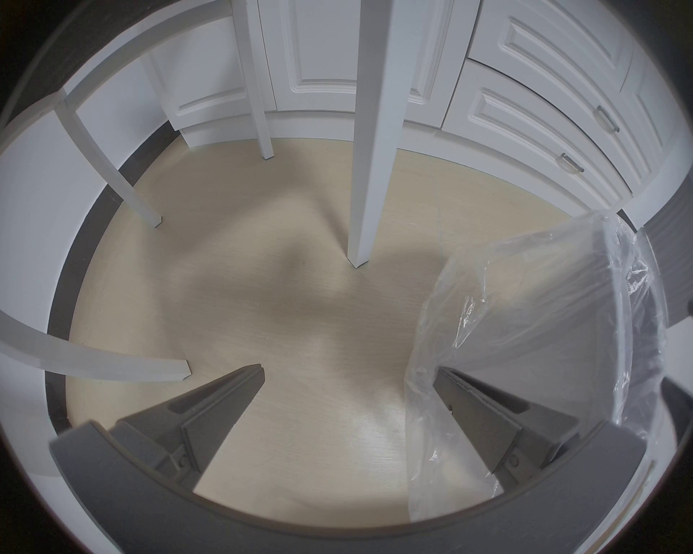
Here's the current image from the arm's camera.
What's the distance to the surface at 410,293 from the camera position?
(A) 0.278 m (B) 0.168 m
(A)
From the surface at 410,293, how far is the surface at 181,296?
(A) 0.665 m (B) 0.136 m (C) 0.391 m (D) 0.230 m
(C)
From where this photo was taken, how far away is the surface at 244,375?
(A) 0.079 m (B) 0.308 m (C) 0.156 m
(A)
